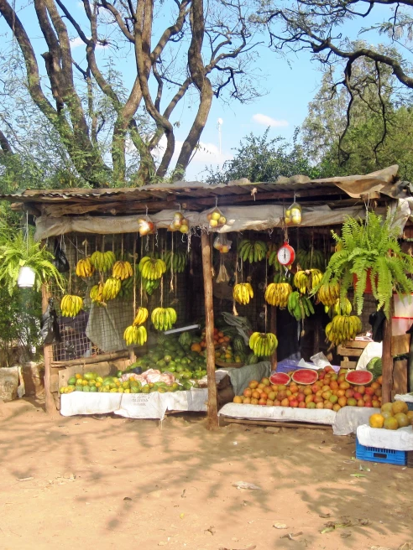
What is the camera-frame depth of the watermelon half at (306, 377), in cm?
750.0
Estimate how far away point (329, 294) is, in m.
6.559
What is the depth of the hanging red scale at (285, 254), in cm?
689.8
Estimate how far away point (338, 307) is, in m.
6.617
